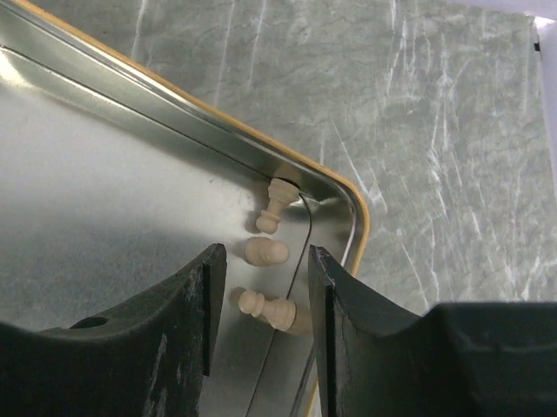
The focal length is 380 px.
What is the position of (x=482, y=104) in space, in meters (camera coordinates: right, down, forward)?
(0.163, -0.083, 0.298)

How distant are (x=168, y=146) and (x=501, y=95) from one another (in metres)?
0.277

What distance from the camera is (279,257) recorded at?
0.194 meters

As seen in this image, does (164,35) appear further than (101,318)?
Yes

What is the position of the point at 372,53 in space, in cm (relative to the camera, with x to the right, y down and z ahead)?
(6.3, -10.4, 25.2)

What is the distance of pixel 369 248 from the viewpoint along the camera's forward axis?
24.1 cm

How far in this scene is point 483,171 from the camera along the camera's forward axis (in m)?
0.294

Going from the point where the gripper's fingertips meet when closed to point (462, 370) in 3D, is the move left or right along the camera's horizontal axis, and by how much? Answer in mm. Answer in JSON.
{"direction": "right", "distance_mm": 20}

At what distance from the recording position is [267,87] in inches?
8.51

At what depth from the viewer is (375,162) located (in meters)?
0.247

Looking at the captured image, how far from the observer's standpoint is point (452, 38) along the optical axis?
28.7 centimetres

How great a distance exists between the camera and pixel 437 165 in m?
0.272

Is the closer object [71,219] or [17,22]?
[17,22]

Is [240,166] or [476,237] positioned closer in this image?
[240,166]

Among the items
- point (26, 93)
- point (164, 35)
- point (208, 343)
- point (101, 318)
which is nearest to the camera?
point (101, 318)

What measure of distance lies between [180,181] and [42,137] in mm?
62

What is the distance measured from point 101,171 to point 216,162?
2.14 inches

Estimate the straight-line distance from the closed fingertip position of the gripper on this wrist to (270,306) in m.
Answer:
0.053

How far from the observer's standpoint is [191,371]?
0.096 meters

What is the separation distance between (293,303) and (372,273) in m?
0.068

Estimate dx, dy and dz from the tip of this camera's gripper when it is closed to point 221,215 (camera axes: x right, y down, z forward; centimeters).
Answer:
(-2.5, -1.5, 4.7)

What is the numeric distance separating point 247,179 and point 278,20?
99 mm

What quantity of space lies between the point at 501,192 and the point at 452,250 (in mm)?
76

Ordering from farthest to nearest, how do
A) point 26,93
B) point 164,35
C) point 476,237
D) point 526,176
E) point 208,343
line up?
1. point 526,176
2. point 476,237
3. point 164,35
4. point 26,93
5. point 208,343

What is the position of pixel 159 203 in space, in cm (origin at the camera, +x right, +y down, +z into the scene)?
(-5.8, -0.2, 18.3)

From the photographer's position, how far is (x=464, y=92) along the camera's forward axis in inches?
11.40

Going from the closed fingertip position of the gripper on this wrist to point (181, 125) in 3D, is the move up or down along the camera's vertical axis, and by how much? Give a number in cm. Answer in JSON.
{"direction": "up", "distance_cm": 5.6}
